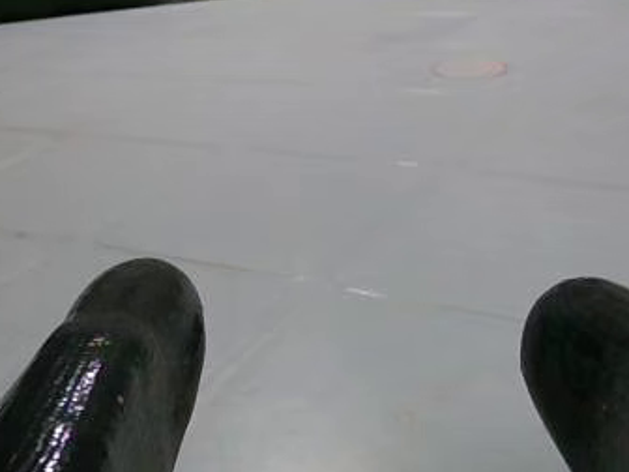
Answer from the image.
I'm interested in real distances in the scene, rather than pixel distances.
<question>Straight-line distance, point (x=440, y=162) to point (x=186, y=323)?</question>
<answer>29.7cm</answer>
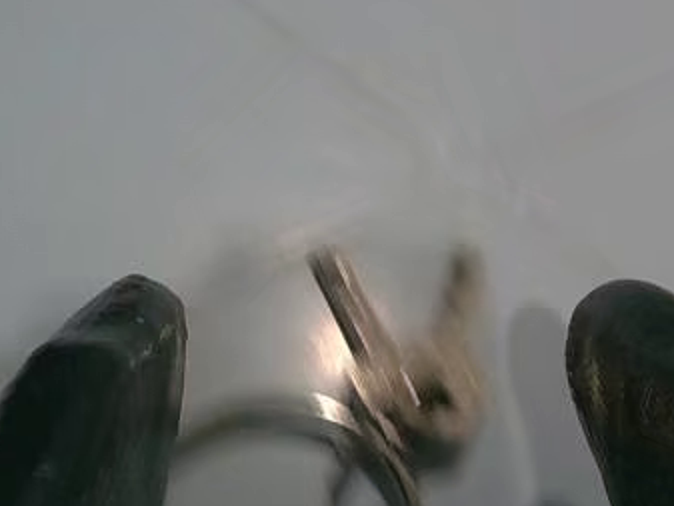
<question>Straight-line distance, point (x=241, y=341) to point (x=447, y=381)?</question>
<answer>3.2cm</answer>
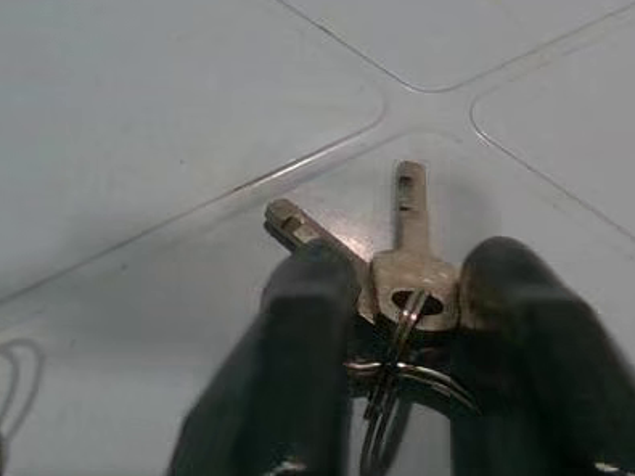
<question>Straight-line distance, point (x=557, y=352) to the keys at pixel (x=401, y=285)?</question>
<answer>4.3cm</answer>
